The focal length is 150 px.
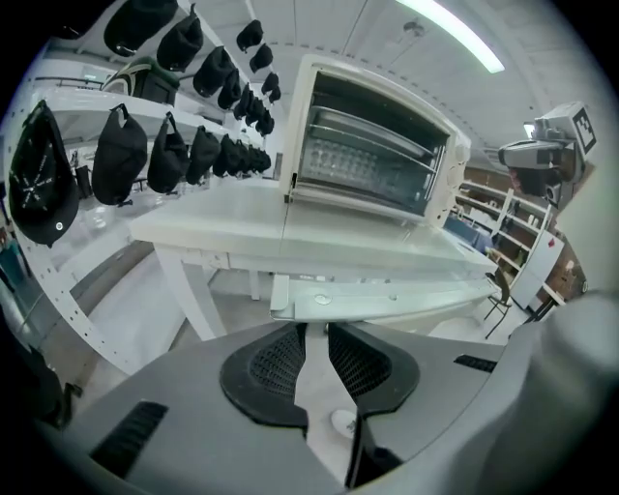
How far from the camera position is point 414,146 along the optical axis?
0.251 meters

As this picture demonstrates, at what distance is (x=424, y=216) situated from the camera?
1.043ft

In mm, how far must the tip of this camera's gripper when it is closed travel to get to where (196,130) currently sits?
845

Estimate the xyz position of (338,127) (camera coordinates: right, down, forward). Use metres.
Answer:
(0.048, -0.237, 0.243)

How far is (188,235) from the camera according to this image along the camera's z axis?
5.58 inches

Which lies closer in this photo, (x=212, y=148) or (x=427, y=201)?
(x=427, y=201)

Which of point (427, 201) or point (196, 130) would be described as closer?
point (427, 201)

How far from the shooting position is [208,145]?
48.3cm

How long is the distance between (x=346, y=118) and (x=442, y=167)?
25.0 cm

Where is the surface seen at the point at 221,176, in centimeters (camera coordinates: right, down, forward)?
(-59.2, -44.4, 79.5)

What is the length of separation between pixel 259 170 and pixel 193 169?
1.140 metres

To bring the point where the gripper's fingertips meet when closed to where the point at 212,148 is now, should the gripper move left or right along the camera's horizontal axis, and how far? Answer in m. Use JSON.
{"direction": "left", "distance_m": 0.460}

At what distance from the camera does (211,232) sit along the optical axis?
141 mm

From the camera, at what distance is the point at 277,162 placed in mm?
4849

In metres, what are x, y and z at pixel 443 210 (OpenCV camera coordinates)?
(0.338, -0.093, 0.303)

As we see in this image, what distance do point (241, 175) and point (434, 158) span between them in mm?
1310

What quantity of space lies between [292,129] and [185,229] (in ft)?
0.702

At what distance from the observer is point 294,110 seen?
7.24 inches

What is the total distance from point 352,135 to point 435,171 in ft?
0.723

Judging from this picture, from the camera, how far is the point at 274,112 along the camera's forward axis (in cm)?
369.7

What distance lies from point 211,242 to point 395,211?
13.28 inches

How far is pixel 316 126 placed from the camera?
23.2cm

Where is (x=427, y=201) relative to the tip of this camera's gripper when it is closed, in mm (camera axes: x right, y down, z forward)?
(275, -164, 195)
